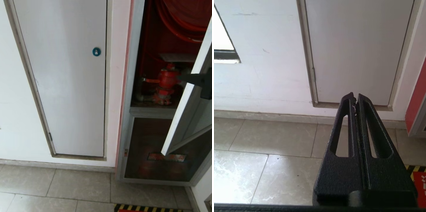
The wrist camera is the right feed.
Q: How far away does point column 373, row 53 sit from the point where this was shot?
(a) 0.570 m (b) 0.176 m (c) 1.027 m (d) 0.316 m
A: c
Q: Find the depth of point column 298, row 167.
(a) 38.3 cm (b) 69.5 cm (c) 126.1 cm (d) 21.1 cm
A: c
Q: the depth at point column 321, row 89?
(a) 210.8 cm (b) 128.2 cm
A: b
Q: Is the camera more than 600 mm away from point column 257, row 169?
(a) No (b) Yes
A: b
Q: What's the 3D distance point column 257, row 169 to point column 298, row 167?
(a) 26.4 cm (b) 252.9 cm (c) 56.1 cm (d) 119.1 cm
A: a
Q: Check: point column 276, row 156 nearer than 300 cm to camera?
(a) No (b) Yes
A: b
